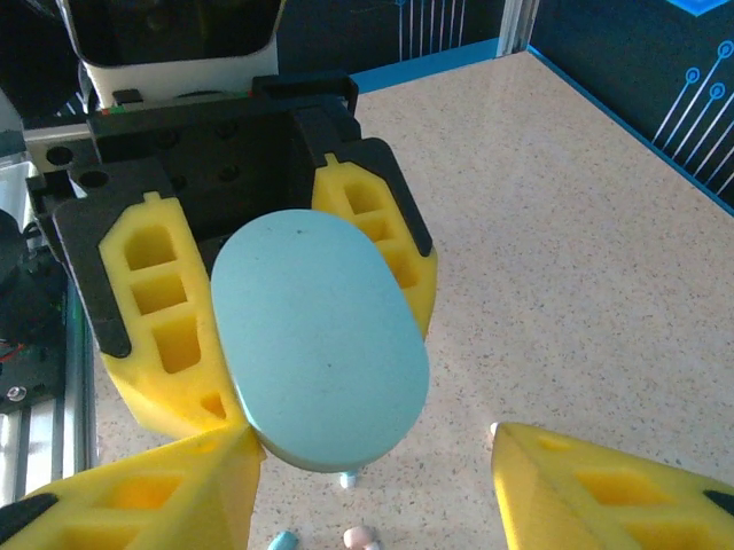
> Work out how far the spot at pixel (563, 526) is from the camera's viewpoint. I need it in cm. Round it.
6 cm
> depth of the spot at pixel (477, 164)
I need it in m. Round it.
0.58 m
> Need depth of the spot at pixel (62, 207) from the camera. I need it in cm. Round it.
10 cm
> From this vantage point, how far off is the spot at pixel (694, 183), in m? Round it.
0.55 m
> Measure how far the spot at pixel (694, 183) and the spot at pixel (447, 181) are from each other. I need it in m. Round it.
0.31 m
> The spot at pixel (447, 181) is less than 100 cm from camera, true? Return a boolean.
true
